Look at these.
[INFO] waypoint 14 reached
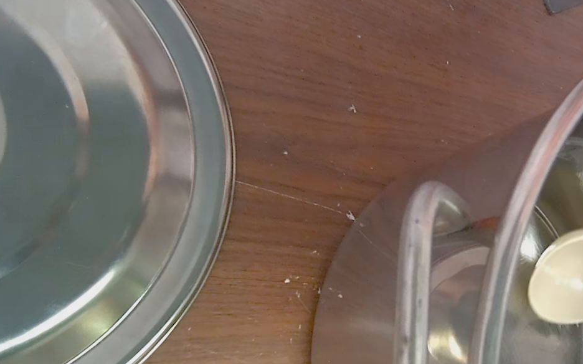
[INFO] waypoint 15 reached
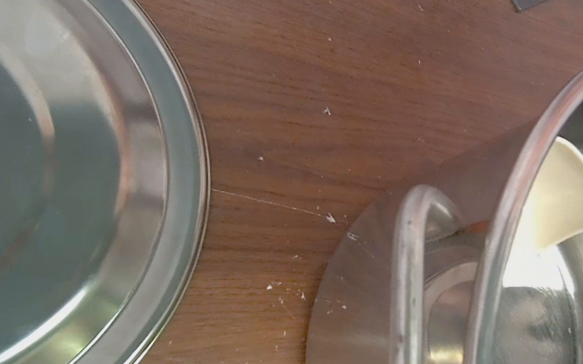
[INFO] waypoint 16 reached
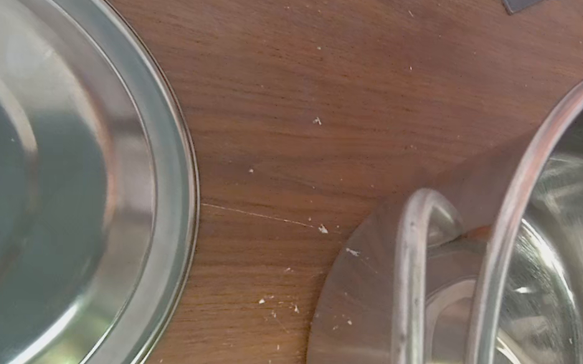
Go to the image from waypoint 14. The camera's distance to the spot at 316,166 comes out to 28 cm.
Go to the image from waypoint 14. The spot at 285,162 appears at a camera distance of 27 cm.
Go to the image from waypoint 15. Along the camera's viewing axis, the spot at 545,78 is 37 cm out.
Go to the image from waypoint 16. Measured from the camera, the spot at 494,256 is 11 cm away.
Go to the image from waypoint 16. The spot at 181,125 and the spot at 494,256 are 20 cm apart.
